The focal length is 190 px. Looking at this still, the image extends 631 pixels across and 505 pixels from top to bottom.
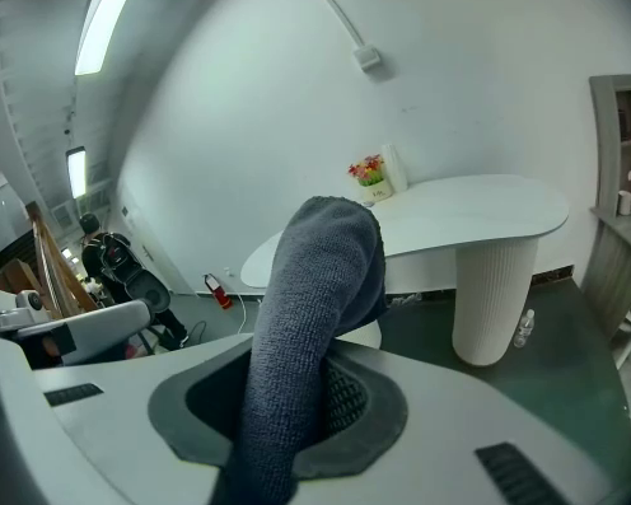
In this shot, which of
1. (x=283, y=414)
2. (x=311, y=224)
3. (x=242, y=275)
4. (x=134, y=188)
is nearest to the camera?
(x=283, y=414)

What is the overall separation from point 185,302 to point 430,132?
3649 mm

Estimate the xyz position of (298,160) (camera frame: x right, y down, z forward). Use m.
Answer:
(-0.082, -0.491, 0.964)

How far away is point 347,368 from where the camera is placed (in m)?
0.072

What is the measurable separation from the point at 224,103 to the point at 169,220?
62.16 inches

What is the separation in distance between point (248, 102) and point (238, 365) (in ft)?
3.947

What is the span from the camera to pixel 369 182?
813 mm

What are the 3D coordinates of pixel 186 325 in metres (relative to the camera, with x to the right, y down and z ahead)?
(-1.683, 0.998, 2.127)

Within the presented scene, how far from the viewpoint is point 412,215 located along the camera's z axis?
610 mm

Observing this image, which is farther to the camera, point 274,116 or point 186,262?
point 186,262

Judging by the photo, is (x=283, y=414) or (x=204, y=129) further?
(x=204, y=129)

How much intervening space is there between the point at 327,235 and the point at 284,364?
0.205ft

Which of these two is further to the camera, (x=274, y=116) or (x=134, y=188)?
(x=134, y=188)

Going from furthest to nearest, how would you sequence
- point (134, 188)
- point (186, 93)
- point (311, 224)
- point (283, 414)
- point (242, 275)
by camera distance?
point (134, 188) → point (186, 93) → point (242, 275) → point (311, 224) → point (283, 414)

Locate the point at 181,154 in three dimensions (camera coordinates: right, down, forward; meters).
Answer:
(-1.060, -0.797, 1.205)

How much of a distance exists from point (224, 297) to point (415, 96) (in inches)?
95.10

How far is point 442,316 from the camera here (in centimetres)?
107.6

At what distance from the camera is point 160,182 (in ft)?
4.927

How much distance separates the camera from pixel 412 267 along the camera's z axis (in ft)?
3.672

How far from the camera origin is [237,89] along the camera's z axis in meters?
0.805

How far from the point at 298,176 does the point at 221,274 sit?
4.940 feet

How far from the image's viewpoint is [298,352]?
0.072m

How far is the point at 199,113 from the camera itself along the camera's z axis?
3.134 ft
